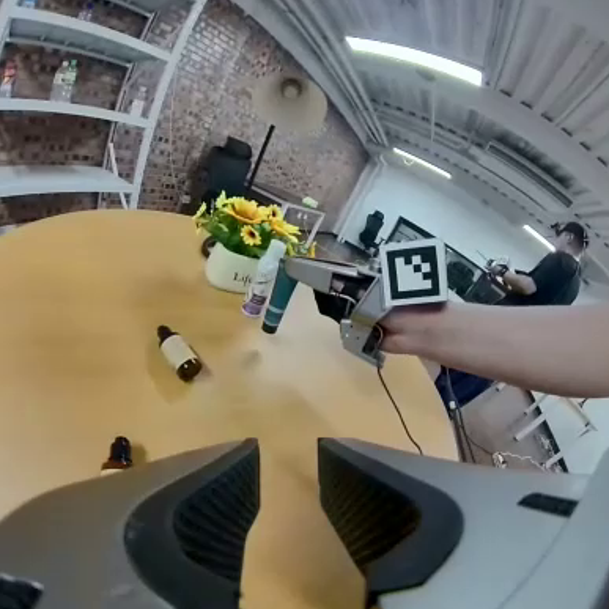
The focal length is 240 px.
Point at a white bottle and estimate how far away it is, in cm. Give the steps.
Pixel: (257, 295)
Opposite edges: (250, 315), (277, 239)
Size in the image = sqrt((277 - 250)^2 + (315 - 239)^2) = 81 px
Physical size ≈ 14.0 cm
Depth = focal length * physical size / size in the image = 240 * 14.0 / 81 = 41.5 cm
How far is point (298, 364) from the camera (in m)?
0.380
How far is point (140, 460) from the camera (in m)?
0.181
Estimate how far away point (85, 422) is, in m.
0.180
